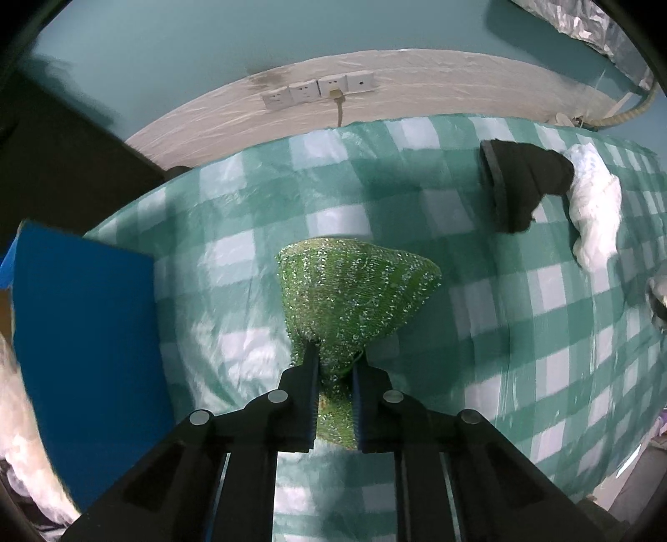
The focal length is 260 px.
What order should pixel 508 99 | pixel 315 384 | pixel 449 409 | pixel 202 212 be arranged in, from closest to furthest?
pixel 315 384, pixel 449 409, pixel 202 212, pixel 508 99

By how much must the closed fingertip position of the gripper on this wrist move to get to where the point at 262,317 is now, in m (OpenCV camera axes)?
(-0.041, -0.013, 0.014)

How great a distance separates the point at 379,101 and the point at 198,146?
65.4 cm

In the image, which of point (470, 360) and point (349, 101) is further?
point (349, 101)

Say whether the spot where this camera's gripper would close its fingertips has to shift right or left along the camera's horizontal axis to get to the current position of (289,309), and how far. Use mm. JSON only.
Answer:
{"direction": "left", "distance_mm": 21}

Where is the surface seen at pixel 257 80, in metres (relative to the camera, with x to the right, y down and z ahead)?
(-0.209, -0.561, 0.533)

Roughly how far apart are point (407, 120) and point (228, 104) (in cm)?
71.6

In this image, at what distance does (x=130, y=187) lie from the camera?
620mm

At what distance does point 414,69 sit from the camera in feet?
1.78

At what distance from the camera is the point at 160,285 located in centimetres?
15.6

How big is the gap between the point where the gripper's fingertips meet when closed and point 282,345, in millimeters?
31

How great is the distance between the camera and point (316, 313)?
0.369ft

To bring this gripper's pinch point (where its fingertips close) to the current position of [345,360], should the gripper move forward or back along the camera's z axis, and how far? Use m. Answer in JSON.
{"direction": "back", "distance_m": 0.032}

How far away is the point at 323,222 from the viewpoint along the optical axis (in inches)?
5.75

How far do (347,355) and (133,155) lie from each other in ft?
3.23

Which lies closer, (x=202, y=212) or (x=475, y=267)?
(x=475, y=267)

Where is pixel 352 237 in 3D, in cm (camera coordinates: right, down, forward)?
(1.2, -2.4, 14.3)

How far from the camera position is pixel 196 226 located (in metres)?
0.16

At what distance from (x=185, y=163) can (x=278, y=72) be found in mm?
527

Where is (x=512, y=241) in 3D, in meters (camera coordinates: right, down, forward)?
(0.114, -0.025, 0.131)

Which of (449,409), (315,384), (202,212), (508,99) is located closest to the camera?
(315,384)

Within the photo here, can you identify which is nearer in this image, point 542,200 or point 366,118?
point 542,200

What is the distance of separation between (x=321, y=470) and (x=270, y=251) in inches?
5.60

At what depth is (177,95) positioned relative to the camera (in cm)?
48.5

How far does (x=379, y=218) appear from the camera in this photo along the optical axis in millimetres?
142

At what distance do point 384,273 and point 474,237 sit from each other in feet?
0.24

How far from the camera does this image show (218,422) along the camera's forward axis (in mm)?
67
